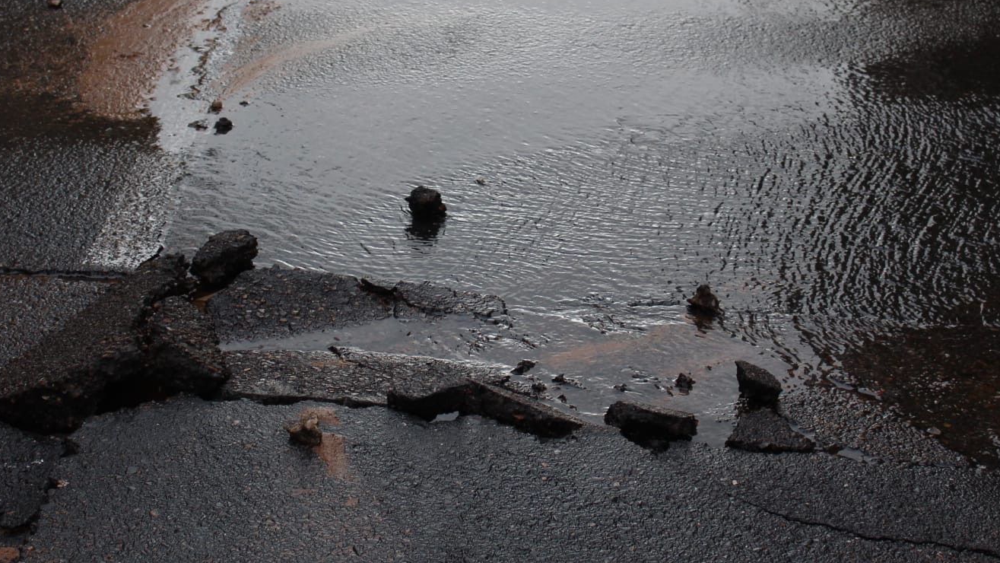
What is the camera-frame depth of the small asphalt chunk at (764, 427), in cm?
383.0
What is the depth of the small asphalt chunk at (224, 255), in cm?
447.3
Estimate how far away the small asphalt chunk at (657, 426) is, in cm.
383.8
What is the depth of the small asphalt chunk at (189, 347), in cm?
392.2
